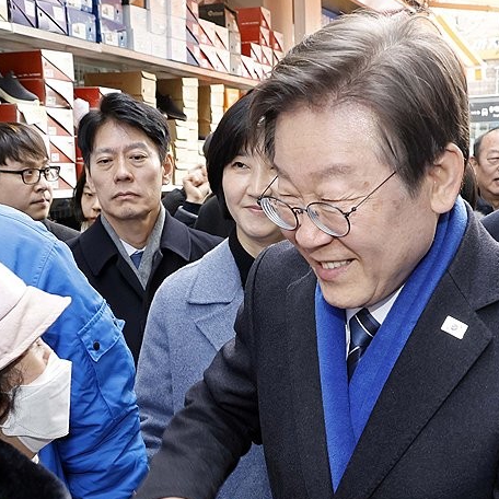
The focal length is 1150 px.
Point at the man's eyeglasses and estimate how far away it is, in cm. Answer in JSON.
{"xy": [312, 212], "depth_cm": 126.0}
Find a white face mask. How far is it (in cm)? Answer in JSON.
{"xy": [41, 406], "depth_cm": 130.0}
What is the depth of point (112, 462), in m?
1.57
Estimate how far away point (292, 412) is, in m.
1.31
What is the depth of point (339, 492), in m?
1.24
